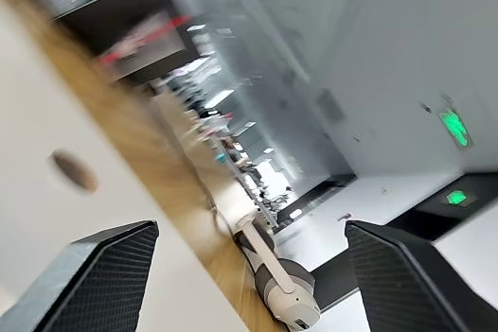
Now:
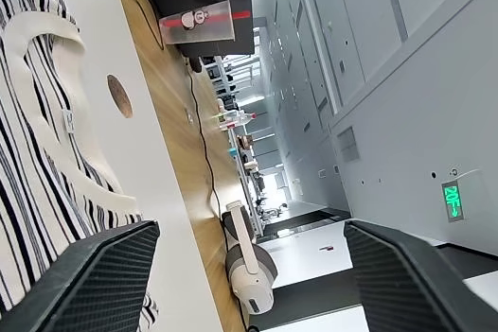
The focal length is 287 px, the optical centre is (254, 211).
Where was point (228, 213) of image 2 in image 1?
[241, 232]
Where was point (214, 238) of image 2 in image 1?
[235, 262]
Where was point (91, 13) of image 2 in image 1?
[9, 87]
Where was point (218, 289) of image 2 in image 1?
[259, 324]
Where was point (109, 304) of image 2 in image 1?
on the gripper
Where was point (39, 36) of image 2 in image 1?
out of view
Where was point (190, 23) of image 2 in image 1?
[133, 48]
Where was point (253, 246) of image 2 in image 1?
[279, 261]
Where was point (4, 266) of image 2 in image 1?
out of view
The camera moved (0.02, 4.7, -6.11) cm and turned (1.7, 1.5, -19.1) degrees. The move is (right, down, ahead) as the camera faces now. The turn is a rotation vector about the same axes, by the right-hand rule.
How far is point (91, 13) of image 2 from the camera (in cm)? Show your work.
Same point in image 1: (9, 87)
Lens distortion: small
Corrected for the turn = (9, 87) rotated by (-1.7, -1.5, 19.1) degrees = (53, 20)
Disparity in x = 53 - 91 = -38 px
Pixels from centre = 53 - 254 = -201 px
Depth = (focal length × move right - pixels from centre × move ahead) / disparity = (287 × 0.02 - (-201) × (-6.11)) / (-38) = (5.74 - 1228.11) / (-38) = -1222.37 / (-38) = 32.2 cm
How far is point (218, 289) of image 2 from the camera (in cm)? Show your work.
Same point in image 1: (259, 324)
Lens distortion: small
Corrected for the turn = (259, 324) rotated by (-1.7, -1.5, 19.1) degrees = (212, 328)
Disparity in y = 328 - 289 = 39 px
Pixels from centre = 328 - 211 = 117 px
Depth = (focal length × move down - pixels from centre × move ahead) / disparity = (287 × 4.7 - 117 × (-6.11)) / 39 = (1348.9 - (-714.87)) / 39 = 2063.77 / 39 = 52.9 cm
